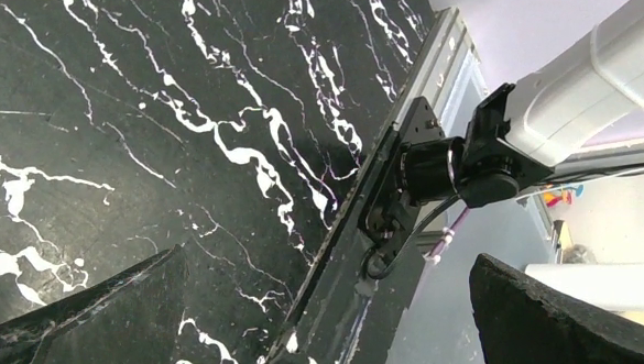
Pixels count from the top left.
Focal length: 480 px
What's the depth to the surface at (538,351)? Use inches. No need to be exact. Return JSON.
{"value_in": 4}
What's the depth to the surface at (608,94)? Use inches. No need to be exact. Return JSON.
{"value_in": 13}
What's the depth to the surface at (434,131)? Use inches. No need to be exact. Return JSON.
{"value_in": 22}
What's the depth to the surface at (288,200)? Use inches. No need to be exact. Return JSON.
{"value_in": 15}
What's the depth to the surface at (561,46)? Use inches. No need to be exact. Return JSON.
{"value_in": 26}
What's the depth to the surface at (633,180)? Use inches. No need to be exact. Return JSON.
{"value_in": 111}
